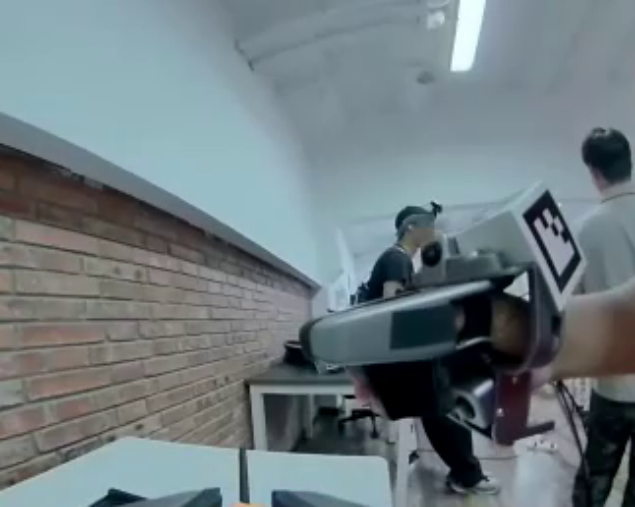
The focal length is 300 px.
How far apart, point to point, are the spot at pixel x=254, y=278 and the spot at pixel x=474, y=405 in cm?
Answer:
Close to 170.5cm.
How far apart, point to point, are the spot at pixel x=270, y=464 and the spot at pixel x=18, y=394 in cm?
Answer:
Close to 54.2cm.
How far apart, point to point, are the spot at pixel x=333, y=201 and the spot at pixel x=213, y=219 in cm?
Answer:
Close to 250.0cm.
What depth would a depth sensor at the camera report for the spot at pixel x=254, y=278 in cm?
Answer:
That's 180.2cm.
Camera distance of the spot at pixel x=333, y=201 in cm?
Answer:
About 352.6cm.
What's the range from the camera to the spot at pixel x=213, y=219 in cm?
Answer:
It's 113.3cm away.
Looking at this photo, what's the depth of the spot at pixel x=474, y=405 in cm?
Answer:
Close to 16.8cm.
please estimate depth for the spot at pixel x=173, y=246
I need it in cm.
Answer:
Roughly 104.7cm.
